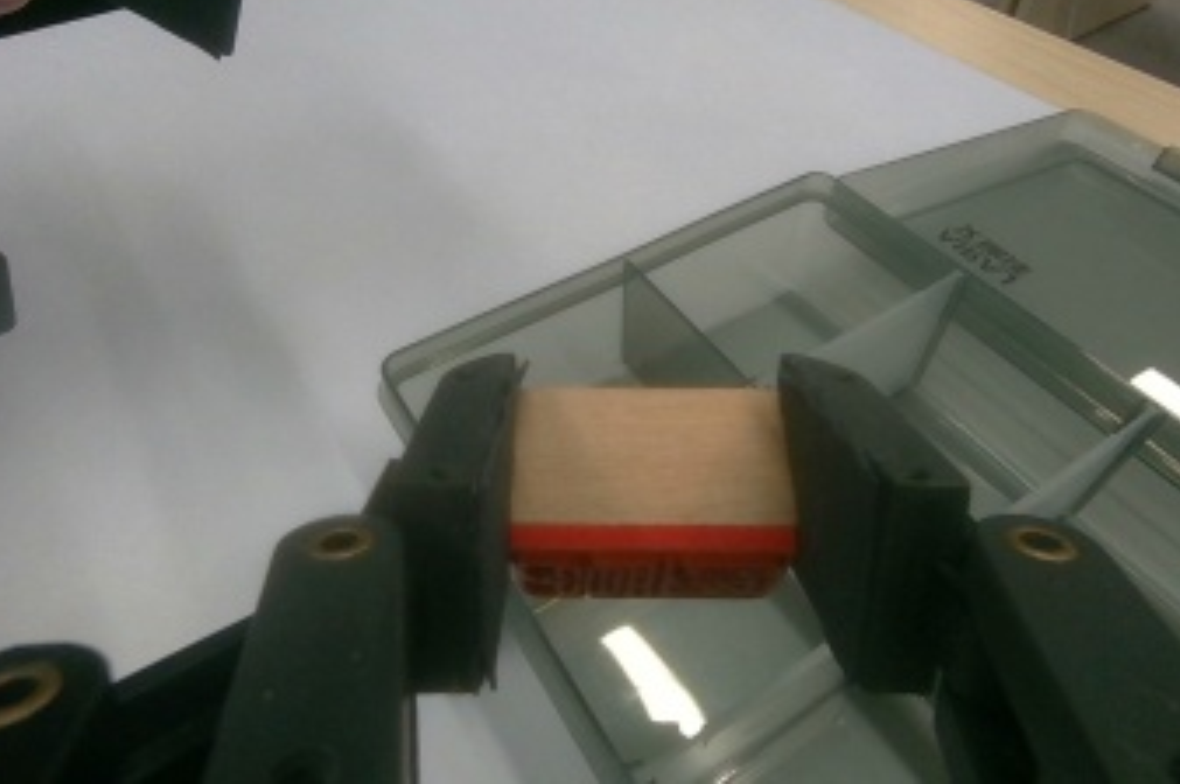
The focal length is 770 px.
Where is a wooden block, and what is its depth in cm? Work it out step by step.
Pixel: (656, 512)
Edges: (653, 390), (653, 596)
Apparent size = 596 - 390 = 206 px
Real size ≈ 2.3 cm
Depth = focal length · real size / apparent size = 770 · 2.3 / 206 = 8.6 cm
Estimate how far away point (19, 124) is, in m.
0.31
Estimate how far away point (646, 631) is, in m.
0.17
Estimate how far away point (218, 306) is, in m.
0.24
